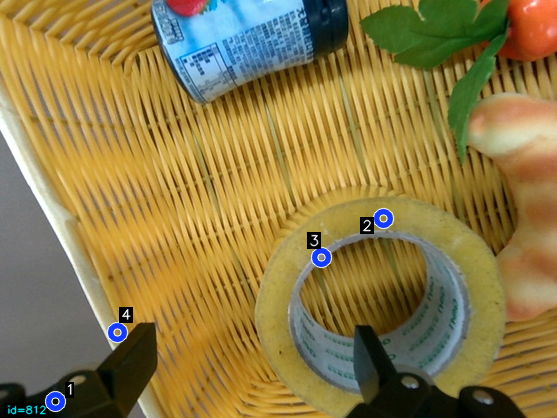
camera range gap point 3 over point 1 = 55 mm
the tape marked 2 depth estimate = 143 mm
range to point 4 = 156 mm
